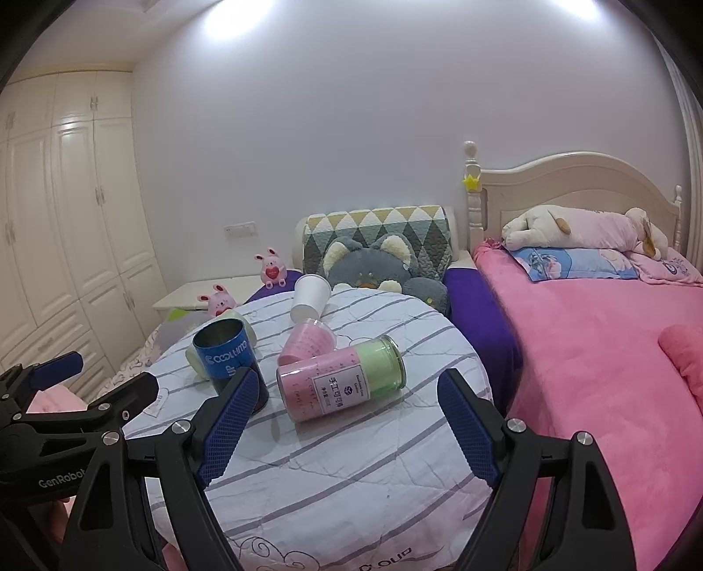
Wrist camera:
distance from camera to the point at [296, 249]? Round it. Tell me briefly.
Close to 49 in.
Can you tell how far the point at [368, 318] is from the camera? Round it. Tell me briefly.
Somewhere near 18 in.
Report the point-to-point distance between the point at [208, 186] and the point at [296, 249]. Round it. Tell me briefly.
My estimate is 29 in.
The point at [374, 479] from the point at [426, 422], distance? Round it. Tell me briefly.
Somewhere around 3 in.
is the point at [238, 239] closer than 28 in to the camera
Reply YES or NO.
NO
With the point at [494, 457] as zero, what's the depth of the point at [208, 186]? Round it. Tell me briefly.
About 51 in.
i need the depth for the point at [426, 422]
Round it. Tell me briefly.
That's 10 in.
